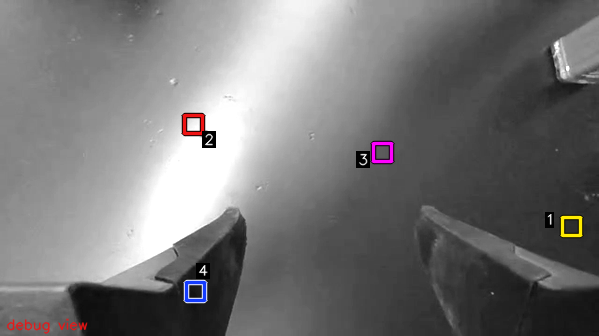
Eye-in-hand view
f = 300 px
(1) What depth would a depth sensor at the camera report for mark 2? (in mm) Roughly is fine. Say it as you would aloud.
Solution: Two hundred fourteen millimetres
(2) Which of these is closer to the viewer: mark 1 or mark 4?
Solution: Mark 4
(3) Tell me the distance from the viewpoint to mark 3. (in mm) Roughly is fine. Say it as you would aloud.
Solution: Two hundred thirty-six millimetres
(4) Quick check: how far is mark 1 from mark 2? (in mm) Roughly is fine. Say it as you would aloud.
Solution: Three hundred twenty millimetres
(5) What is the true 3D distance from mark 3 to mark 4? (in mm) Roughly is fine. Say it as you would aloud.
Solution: One hundred ninety-four millimetres
